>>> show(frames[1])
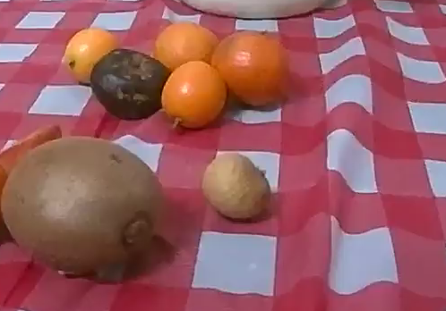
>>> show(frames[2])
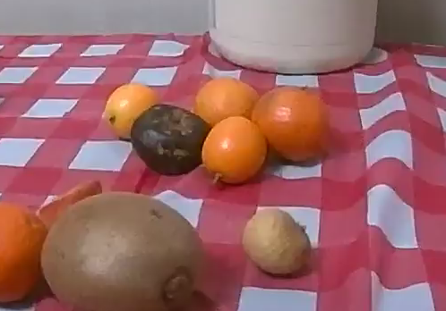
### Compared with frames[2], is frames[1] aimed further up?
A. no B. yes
A

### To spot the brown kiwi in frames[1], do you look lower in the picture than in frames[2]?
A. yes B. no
B

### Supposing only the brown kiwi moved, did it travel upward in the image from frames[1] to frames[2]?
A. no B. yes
A

